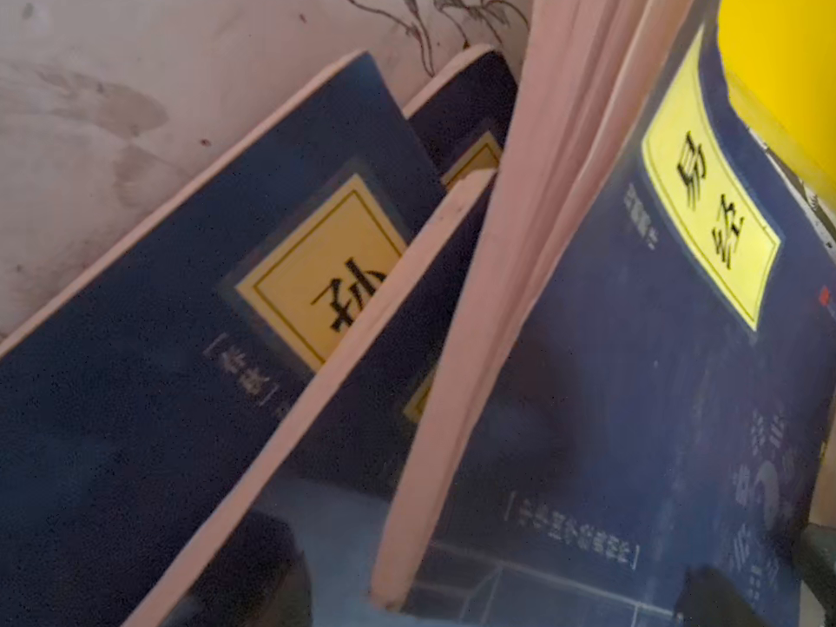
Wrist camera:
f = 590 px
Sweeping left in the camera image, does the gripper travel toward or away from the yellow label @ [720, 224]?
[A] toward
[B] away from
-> B
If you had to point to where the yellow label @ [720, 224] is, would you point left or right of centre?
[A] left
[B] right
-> B
